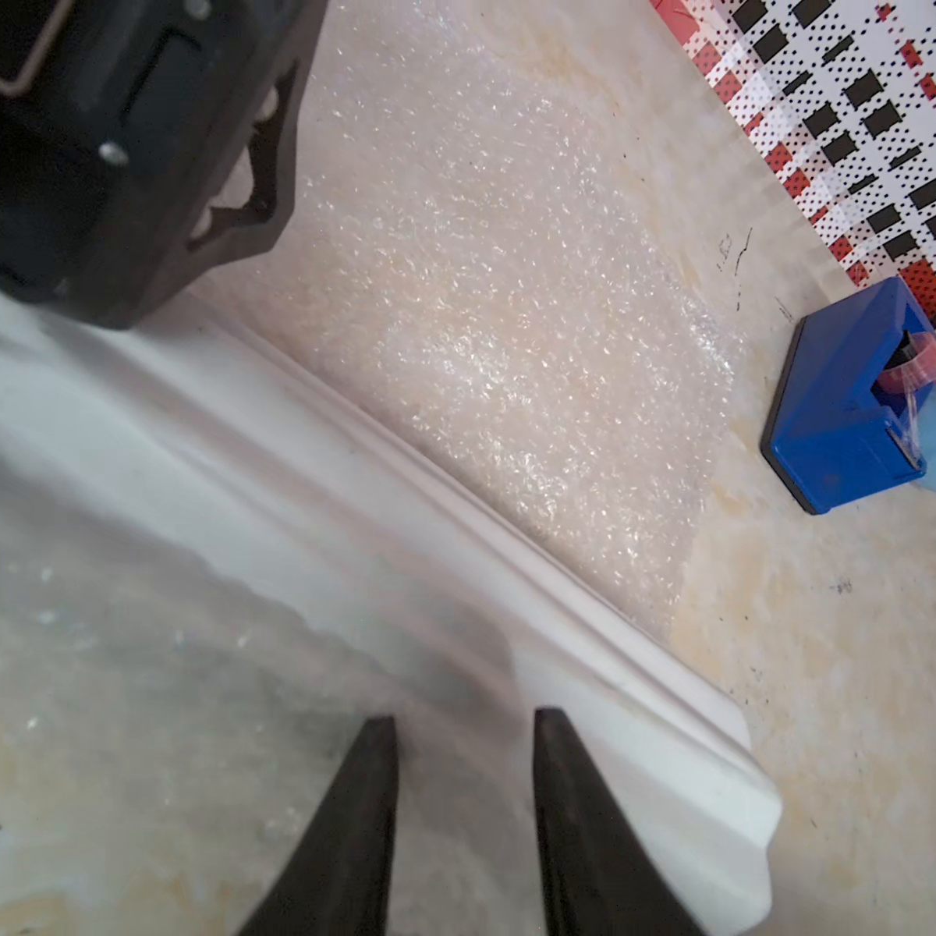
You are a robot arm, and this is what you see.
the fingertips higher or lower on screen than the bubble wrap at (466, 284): lower
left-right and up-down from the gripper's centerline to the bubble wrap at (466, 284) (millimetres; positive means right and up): [+2, +47]
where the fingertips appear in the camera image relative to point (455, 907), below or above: above
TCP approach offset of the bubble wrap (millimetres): 192
